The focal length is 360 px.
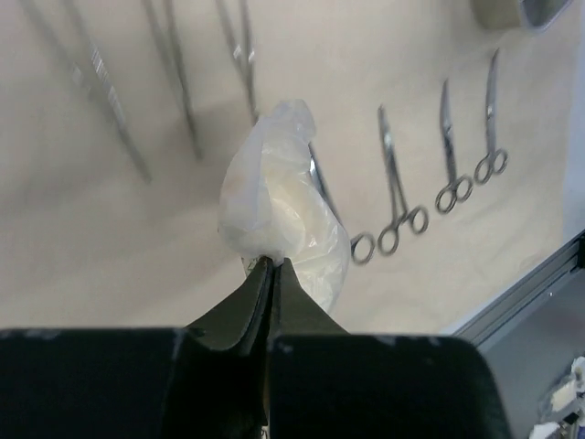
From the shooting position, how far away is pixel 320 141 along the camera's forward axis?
11.06 inches

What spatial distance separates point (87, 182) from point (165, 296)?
9.6 centimetres

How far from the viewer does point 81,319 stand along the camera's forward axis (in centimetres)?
23.7

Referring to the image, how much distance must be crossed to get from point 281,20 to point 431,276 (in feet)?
0.99

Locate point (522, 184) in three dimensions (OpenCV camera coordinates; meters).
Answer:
(0.282, -0.048, 0.433)

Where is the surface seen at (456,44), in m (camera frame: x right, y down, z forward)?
(0.147, -0.159, 0.316)

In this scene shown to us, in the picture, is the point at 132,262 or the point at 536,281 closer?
the point at 132,262

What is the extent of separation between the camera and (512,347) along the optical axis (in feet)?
1.88

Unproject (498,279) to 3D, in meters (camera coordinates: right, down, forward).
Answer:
(0.276, 0.074, 0.473)

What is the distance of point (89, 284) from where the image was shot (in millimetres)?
232

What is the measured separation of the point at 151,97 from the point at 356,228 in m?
0.20

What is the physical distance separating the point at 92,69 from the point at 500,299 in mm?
543

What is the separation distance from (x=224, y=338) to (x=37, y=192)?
7.56 inches

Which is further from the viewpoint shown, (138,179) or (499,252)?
(499,252)

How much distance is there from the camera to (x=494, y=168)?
39.6 cm

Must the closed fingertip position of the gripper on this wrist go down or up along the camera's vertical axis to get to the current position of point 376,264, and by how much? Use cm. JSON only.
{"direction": "down", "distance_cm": 2.3}

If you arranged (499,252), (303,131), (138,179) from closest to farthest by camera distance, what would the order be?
(303,131) → (138,179) → (499,252)

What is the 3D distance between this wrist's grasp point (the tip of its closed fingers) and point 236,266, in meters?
0.14

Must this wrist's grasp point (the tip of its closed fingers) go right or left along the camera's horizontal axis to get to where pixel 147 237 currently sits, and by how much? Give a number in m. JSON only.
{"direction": "left", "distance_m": 0.091}

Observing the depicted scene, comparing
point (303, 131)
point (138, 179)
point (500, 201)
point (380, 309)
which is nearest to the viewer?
point (303, 131)

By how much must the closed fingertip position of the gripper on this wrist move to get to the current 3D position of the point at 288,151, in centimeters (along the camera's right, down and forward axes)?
(0.4, -4.6, -0.5)

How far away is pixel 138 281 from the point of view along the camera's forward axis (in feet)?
0.81

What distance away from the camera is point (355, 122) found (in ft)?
0.95

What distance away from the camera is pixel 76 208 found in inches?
8.46

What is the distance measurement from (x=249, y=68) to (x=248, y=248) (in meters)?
0.15

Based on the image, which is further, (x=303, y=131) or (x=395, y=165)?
(x=395, y=165)

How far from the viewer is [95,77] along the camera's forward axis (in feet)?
0.65
